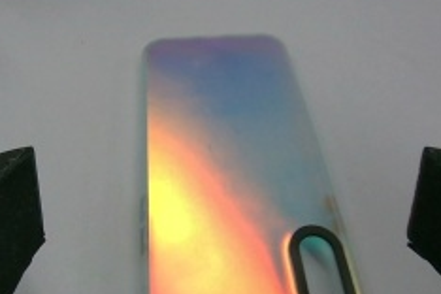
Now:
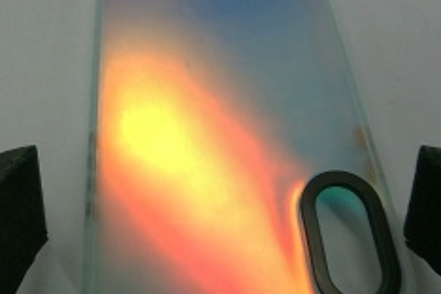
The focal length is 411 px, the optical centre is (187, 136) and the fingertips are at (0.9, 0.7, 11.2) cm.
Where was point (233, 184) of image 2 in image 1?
[243, 232]
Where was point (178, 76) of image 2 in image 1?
[203, 155]
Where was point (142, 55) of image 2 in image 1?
[177, 139]
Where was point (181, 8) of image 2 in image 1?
[202, 106]
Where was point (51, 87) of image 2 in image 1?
[108, 161]
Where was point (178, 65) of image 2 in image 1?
[202, 147]
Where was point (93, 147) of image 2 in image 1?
[144, 206]
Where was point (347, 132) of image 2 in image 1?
[320, 199]
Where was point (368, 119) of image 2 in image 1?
[334, 190]
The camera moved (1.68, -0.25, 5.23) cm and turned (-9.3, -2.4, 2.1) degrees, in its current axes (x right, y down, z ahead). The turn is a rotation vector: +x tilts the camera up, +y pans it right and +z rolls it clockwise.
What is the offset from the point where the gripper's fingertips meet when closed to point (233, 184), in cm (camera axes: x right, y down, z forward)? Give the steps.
In image 1: (243, 232)
Lens distortion: small
With the camera's turn undone = (243, 232) rotated by (9.3, 2.4, -2.1) degrees = (261, 162)
Shift in x = 261 - 233 = 28 px
Pixels from centre = 261 - 187 = 74 px
Depth = (focal length * move right - pixels from centre * move ahead) / shift = (411 * 1.68 - 74 * 5.23) / 28 = (690.48 - 387.02) / 28 = 303.46 / 28 = 10.8 cm
Right of the camera = (x - centre x) * depth / focal length = (233 - 187) * 10.8 / 411 = 1.2 cm
Down from the camera = (y - centre y) * depth / focal length = (184 - 136) * 10.8 / 411 = 1.3 cm
Offset = (right, down, depth) - fingertips = (1.2, 1.3, 10.8) - (0.9, 0.7, 11.2) = (0.3, 0.6, -0.4) cm
Between the fingers? yes
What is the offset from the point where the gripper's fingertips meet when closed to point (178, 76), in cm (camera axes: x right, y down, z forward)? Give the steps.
In image 1: (203, 155)
Lens distortion: small
With the camera's turn undone = (203, 155) rotated by (9.3, 2.4, -2.1) degrees = (220, 87)
Shift in x = 220 - 178 = 42 px
Pixels from centre = 220 - 187 = 33 px
Depth = (focal length * move right - pixels from centre * move ahead) / shift = (411 * 1.68 - 33 * 5.23) / 42 = (690.48 - 172.59) / 42 = 517.89 / 42 = 12.3 cm
Right of the camera = (x - centre x) * depth / focal length = (178 - 187) * 12.3 / 411 = -0.3 cm
Down from the camera = (y - centre y) * depth / focal length = (76 - 136) * 12.3 / 411 = -1.8 cm
Offset = (right, down, depth) - fingertips = (-0.3, -1.8, 12.3) - (0.9, 0.7, 11.2) = (-1.2, -2.5, 1.1) cm
Between the fingers? no
